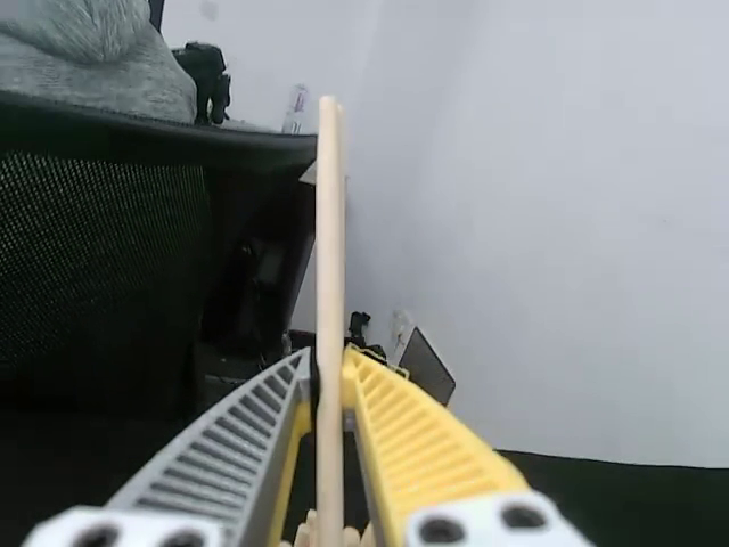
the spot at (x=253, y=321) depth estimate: 163.1cm
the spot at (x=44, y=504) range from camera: 33.2cm
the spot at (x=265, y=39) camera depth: 161.3cm
